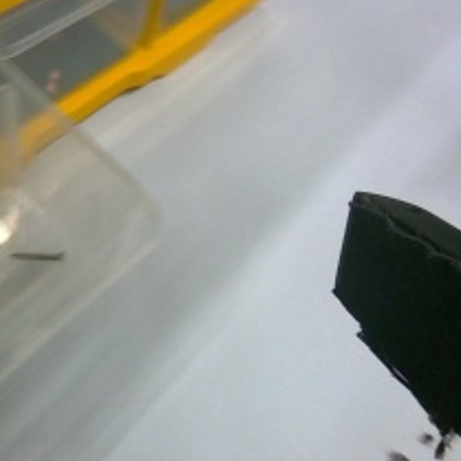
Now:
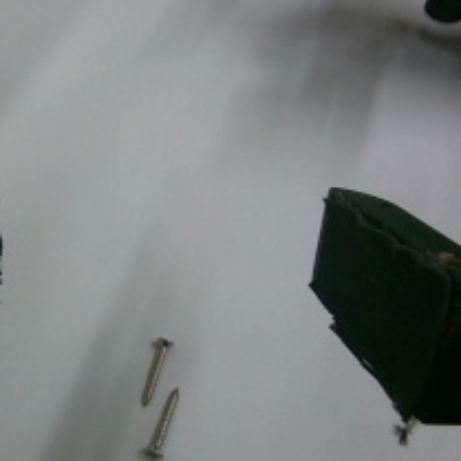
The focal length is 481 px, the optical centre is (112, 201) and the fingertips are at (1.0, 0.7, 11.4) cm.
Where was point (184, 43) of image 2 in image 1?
[453, 185]
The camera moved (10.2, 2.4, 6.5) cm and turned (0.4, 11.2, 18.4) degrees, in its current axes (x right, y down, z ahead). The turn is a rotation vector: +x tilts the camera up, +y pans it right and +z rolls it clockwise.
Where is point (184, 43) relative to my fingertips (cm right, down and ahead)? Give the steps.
Same point in image 1: (453, 185)
Lens distortion: small
With the camera's turn undone = (453, 185) rotated by (-0.4, -11.2, -18.4) degrees = (310, 108)
Shift in x = 310 - 184 = 126 px
Pixels from centre = 310 - 112 = 198 px
Depth = (focal length * move right - pixels from centre * move ahead) / shift = (481 * 10.2 - 198 * 6.5) / 126 = (4906.2 - 1287) / 126 = 3619.2 / 126 = 28.7 cm
Right of the camera = (x - centre x) * depth / focal length = (184 - 112) * 28.7 / 481 = 4.3 cm
Down from the camera = (y - centre y) * depth / focal length = (43 - 201) * 28.7 / 481 = -9.4 cm
Offset = (right, down, depth) - fingertips = (4.3, -9.4, 28.7) - (1.0, 0.7, 11.4) = (3.3, -10.1, 17.3) cm
Between the fingers? no
